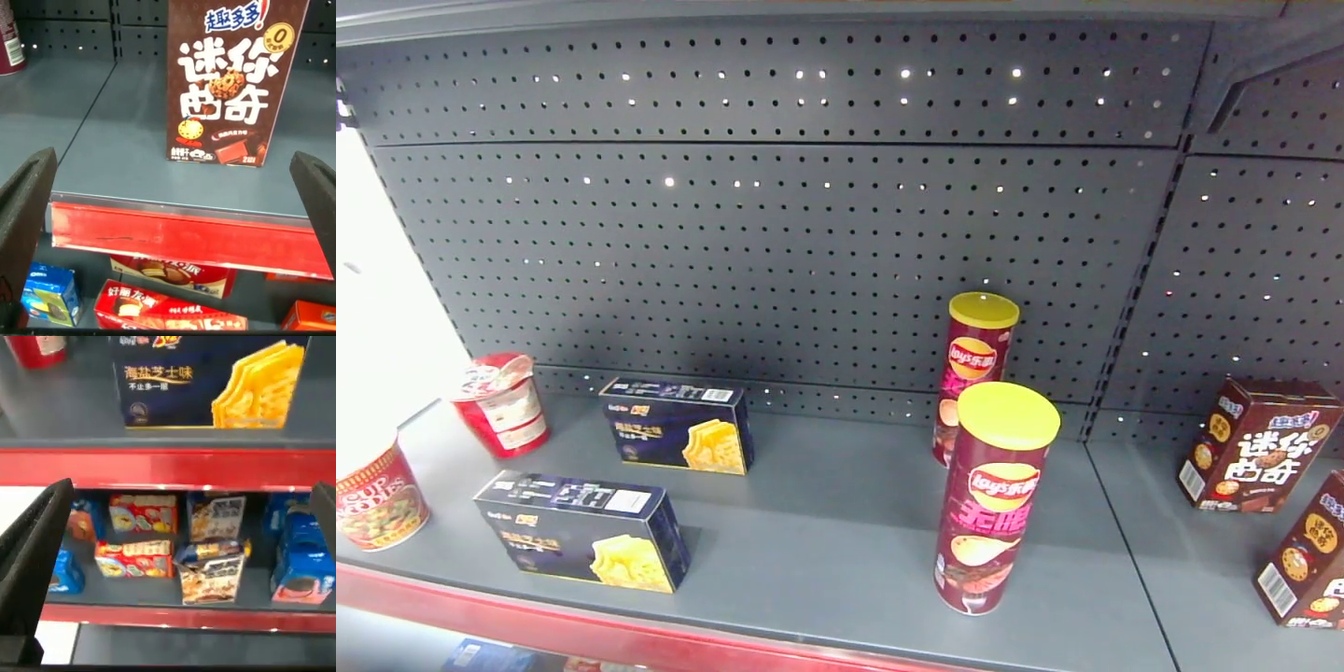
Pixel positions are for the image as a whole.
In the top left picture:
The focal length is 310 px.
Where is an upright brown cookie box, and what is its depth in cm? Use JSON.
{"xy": [235, 84], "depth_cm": 22.2}
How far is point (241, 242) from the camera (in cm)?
23.4
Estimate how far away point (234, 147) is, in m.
0.26
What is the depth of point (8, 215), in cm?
8.7
